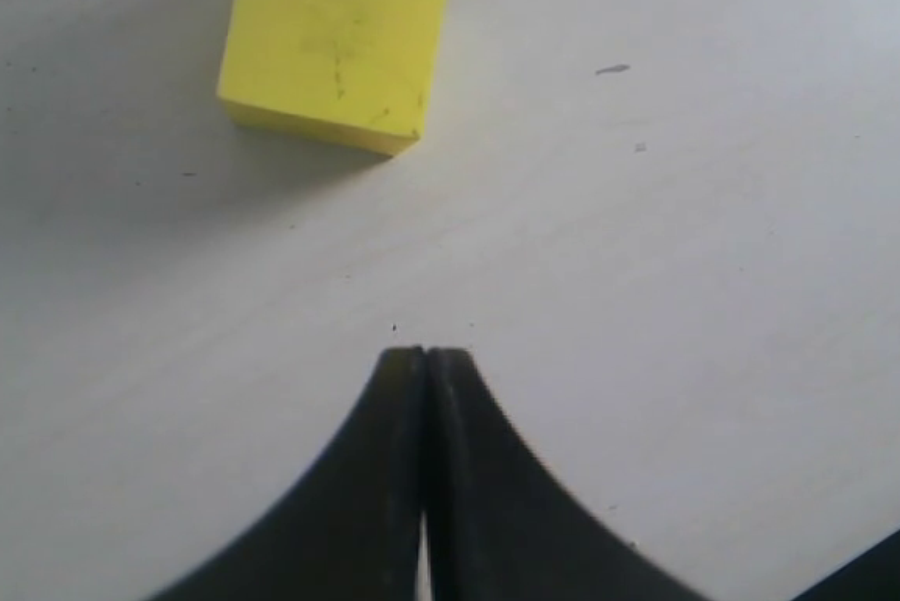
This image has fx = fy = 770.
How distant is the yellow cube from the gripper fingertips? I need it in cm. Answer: 13.9 centimetres
